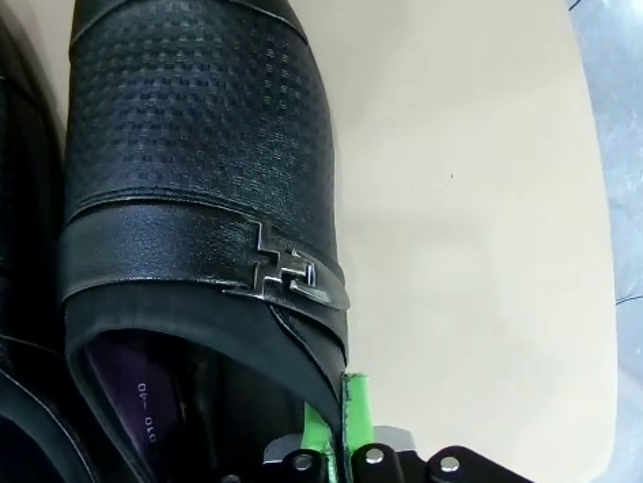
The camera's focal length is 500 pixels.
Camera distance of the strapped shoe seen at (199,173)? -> approx. 11.0 centimetres
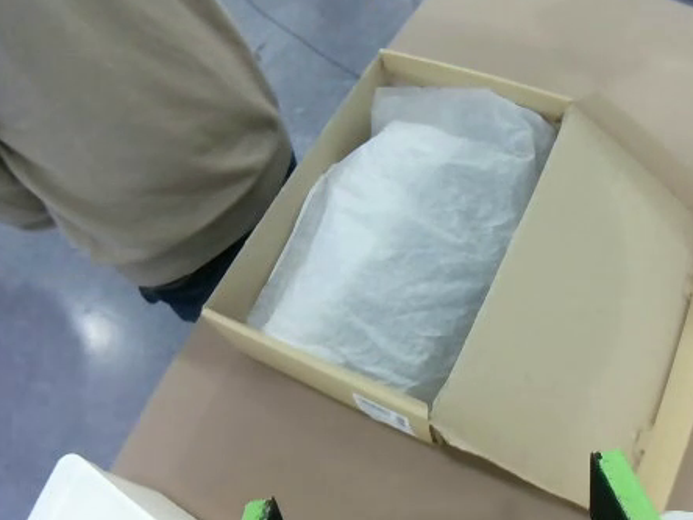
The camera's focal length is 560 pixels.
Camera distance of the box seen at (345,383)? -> approx. 40.1 centimetres
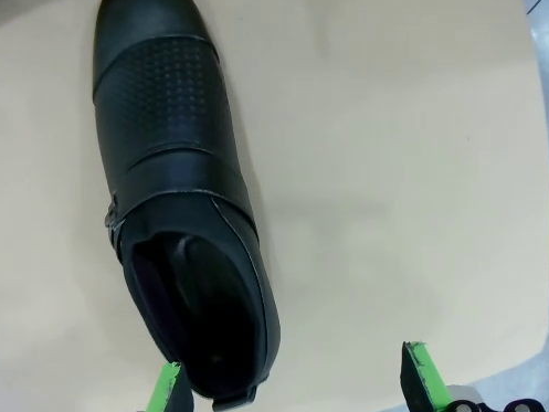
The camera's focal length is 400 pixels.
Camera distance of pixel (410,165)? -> approx. 24.6 centimetres
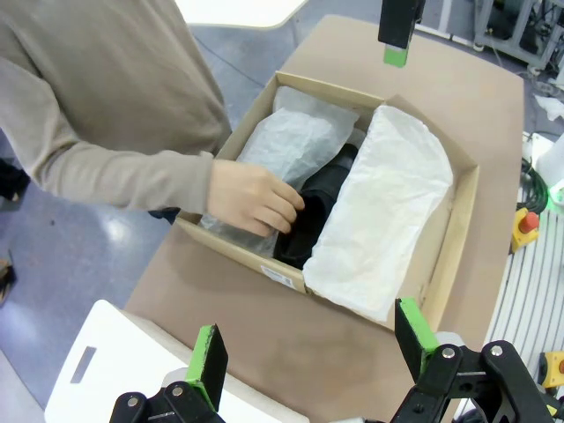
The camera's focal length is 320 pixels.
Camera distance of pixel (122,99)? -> approx. 44.4 centimetres
